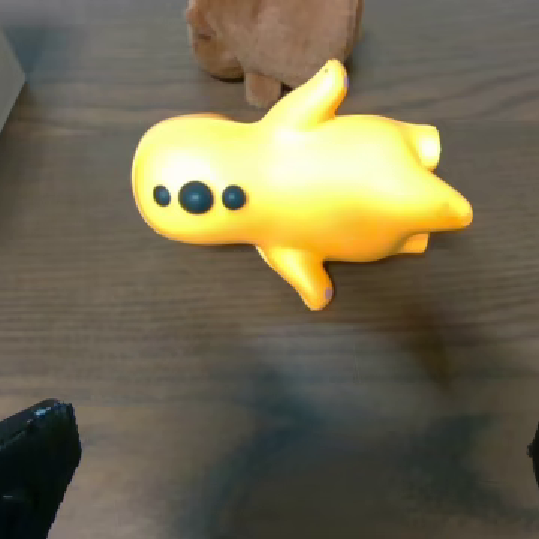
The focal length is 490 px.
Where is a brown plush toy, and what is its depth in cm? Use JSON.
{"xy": [267, 42], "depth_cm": 27.0}
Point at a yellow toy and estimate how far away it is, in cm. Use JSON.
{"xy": [307, 184], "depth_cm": 19.1}
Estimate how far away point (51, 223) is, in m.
0.25
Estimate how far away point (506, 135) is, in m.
0.30
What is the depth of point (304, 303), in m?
0.23
